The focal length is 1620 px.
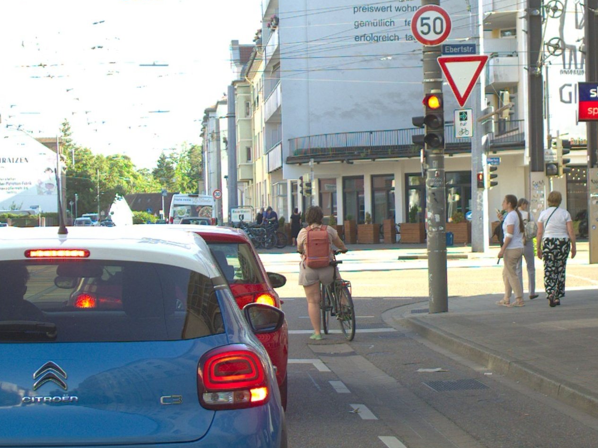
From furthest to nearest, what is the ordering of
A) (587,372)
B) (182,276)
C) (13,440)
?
(587,372) → (182,276) → (13,440)

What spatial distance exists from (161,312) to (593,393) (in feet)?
24.3

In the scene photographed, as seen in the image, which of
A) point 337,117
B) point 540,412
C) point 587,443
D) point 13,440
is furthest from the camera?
point 337,117

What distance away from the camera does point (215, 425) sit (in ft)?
18.3

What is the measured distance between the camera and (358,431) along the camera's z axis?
1179cm

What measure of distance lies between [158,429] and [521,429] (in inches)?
253

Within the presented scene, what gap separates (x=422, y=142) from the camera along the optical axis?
74.3 m

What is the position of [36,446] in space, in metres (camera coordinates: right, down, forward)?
(-0.90, 0.76, 5.52)

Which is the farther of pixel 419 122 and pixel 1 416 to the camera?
pixel 419 122

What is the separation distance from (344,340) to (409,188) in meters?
50.5

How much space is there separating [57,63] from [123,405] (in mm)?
35762

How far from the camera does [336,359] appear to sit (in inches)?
703

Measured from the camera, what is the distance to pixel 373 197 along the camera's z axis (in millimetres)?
73359

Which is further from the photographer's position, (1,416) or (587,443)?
(587,443)

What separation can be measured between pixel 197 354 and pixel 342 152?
68259 millimetres

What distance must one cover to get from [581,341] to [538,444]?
6.49 meters

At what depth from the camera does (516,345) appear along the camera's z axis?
1704cm

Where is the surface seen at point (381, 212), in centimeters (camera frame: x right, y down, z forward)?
(347, -47, 6799)

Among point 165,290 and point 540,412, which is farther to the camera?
point 540,412

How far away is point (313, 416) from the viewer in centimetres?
1253

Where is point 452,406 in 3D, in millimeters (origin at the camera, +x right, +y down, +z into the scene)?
(1250, 1482, 13216)

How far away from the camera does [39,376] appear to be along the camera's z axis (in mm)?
5607

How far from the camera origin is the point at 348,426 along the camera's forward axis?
11.9 meters
